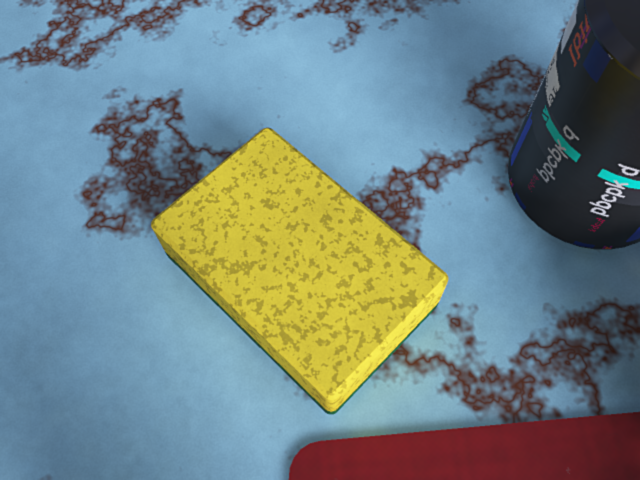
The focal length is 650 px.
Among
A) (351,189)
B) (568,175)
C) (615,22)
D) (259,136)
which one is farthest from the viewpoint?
(351,189)

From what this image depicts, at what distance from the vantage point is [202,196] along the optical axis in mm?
268

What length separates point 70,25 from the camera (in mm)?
350

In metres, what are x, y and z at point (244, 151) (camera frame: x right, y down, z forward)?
(-0.032, -0.038, 0.277)

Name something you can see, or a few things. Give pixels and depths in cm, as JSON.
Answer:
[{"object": "sponge", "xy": [300, 266], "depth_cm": 25.3}]

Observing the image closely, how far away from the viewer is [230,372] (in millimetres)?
267

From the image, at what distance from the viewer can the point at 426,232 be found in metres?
0.294

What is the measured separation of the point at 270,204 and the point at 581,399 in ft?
0.483

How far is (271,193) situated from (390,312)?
0.228 feet

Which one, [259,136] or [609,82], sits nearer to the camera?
[609,82]

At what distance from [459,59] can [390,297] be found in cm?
15.2

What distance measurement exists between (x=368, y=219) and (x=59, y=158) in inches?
6.16

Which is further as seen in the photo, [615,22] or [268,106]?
[268,106]

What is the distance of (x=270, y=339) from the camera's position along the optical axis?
0.794 feet

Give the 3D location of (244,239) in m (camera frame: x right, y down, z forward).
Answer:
(-0.030, 0.000, 0.259)

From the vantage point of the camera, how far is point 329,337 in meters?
0.241

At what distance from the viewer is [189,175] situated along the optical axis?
12.13 inches

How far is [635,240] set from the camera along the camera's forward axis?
280mm
